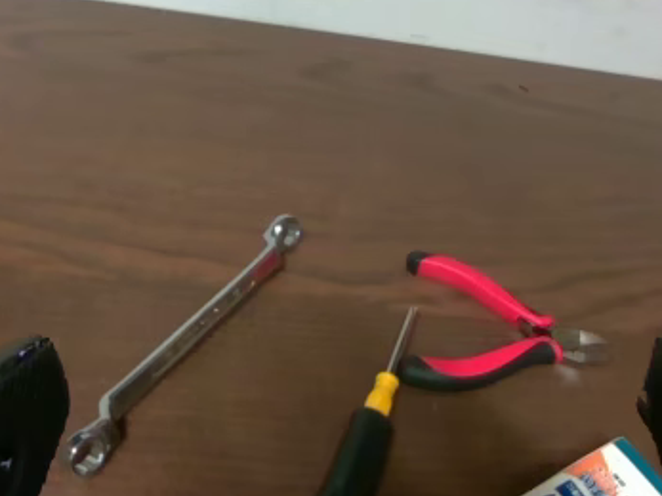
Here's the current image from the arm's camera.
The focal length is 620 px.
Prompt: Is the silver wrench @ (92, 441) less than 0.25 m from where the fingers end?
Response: yes

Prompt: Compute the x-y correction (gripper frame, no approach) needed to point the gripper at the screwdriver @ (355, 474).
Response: right: 0.004 m; down: 0.132 m

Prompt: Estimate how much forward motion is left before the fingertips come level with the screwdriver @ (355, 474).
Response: 0.089 m

